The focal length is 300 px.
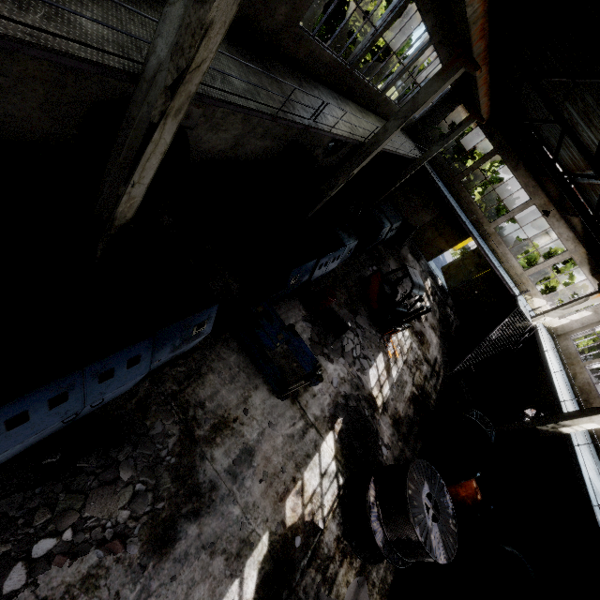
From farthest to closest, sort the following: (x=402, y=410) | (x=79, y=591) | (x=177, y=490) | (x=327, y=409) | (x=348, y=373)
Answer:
(x=402, y=410) > (x=348, y=373) > (x=327, y=409) > (x=177, y=490) > (x=79, y=591)

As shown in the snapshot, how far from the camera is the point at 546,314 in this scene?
723 inches

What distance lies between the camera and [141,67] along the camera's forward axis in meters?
4.09

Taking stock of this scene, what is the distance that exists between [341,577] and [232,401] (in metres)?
4.72

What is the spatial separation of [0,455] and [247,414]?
4.36m

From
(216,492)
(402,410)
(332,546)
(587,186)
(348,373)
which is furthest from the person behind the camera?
(587,186)

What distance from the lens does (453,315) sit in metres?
22.1

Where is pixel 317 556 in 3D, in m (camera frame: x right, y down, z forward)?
(0.39, 5.75, 6.73)

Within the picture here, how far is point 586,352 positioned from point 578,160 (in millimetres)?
36253

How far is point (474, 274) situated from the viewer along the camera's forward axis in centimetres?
2312

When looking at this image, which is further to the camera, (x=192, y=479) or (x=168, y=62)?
(x=192, y=479)

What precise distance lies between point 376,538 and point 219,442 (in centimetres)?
427

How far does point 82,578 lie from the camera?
4.29 m

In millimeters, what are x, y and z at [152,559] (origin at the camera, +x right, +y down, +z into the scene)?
(-2403, 4219, 4883)

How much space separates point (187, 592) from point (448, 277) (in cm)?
2538

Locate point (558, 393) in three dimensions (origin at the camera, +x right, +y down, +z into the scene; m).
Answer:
(11.21, 4.05, 13.02)

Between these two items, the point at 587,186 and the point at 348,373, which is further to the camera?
the point at 587,186

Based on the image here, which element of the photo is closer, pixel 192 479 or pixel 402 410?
pixel 192 479

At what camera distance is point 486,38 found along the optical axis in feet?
27.3

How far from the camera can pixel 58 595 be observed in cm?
408

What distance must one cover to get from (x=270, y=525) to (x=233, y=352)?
3861mm

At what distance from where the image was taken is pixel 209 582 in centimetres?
523

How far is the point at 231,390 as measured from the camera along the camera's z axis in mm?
7254
